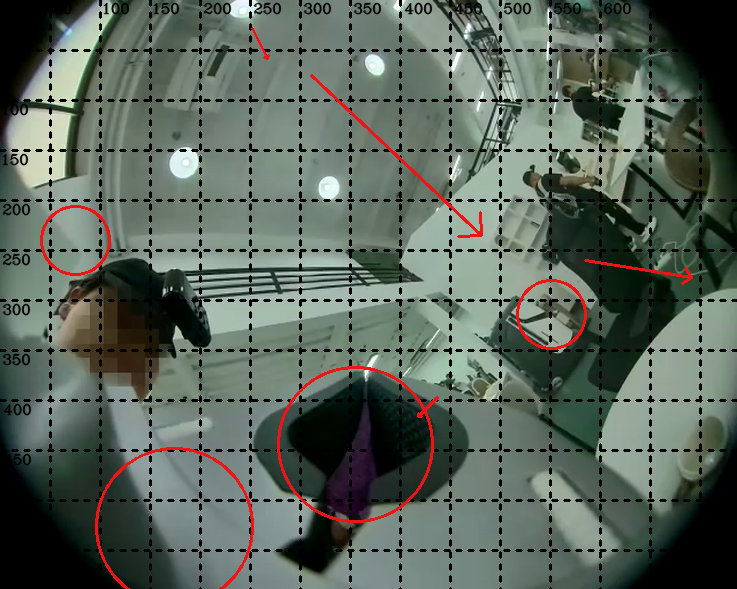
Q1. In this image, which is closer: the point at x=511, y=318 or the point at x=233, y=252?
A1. point at x=511, y=318

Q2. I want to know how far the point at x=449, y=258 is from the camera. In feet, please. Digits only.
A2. 11.2

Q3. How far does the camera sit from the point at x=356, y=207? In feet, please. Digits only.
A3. 16.0

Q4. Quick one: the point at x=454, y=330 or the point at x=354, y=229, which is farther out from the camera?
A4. point at x=354, y=229

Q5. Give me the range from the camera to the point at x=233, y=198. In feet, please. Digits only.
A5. 10.1

